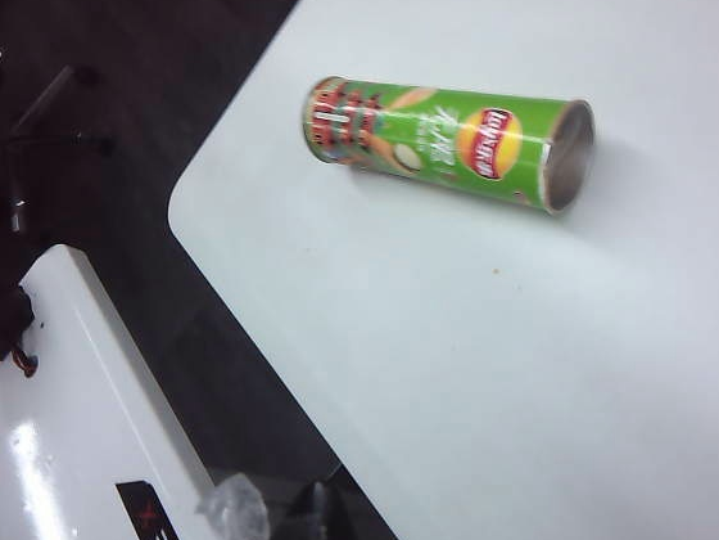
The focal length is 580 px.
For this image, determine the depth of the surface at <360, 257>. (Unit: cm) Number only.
47.0
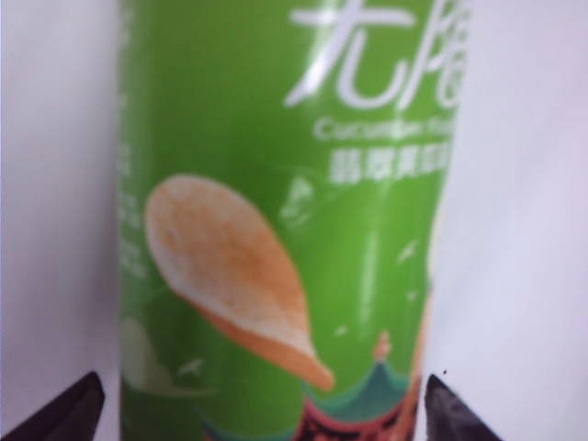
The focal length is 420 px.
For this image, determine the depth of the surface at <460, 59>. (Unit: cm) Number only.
12.9
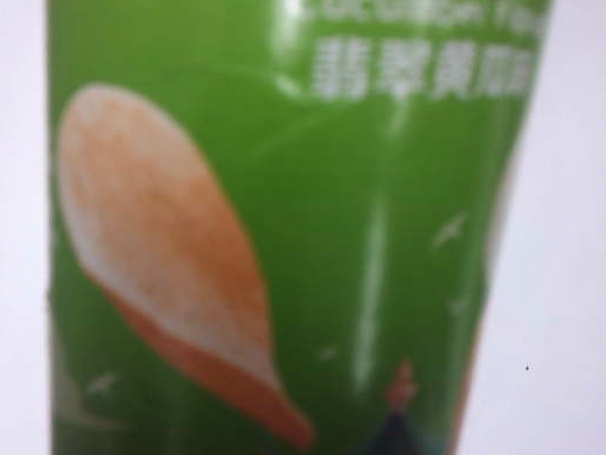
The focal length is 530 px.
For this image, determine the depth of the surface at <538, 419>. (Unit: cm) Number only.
25.7
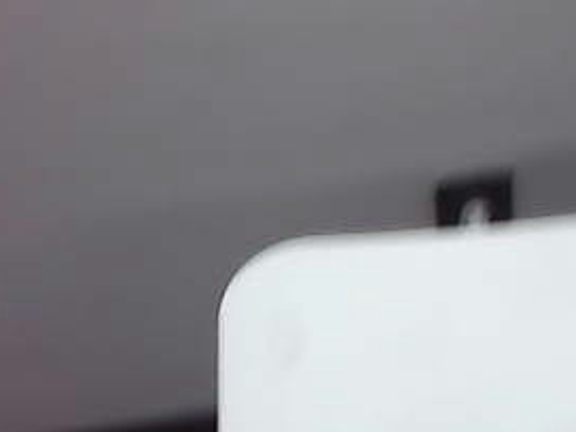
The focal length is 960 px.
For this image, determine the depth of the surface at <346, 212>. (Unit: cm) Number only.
103.7
